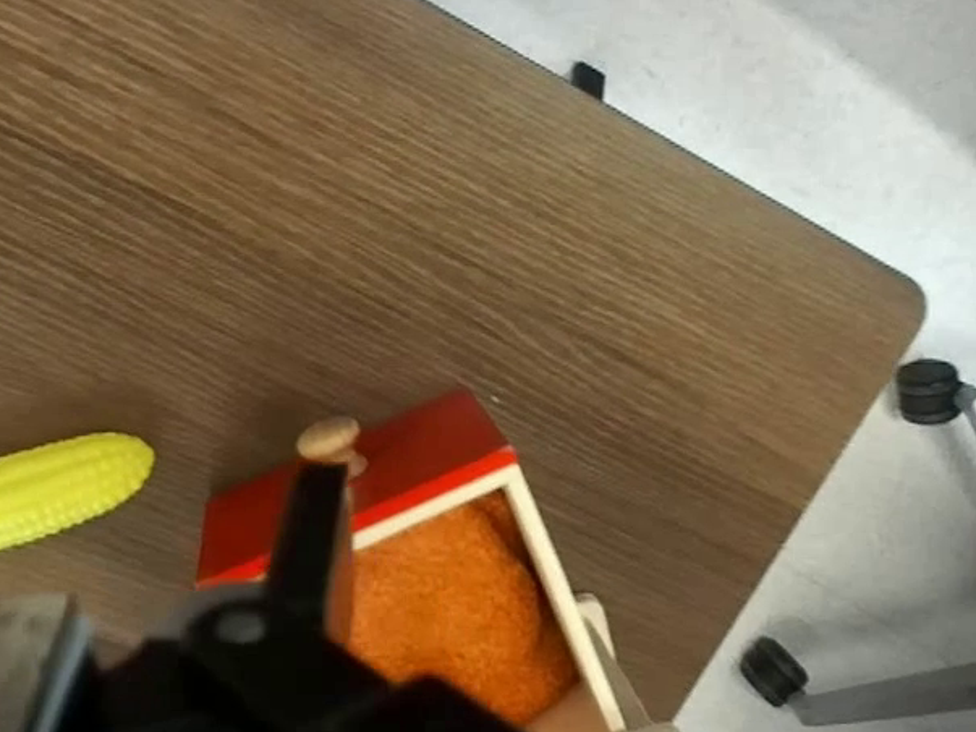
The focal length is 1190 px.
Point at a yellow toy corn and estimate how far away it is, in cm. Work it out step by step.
Location: (20, 497)
Edges: (14, 453), (42, 536)
Size in pixels = √((42 − 14)² + (536 − 453)²) = 88 px
Real size ≈ 3.3 cm
Distance from the camera = focal length × real size / size in pixels = 1190 × 3.3 / 88 = 44.6 cm
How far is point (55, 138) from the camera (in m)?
0.43
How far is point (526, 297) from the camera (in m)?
0.47
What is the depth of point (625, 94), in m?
1.26
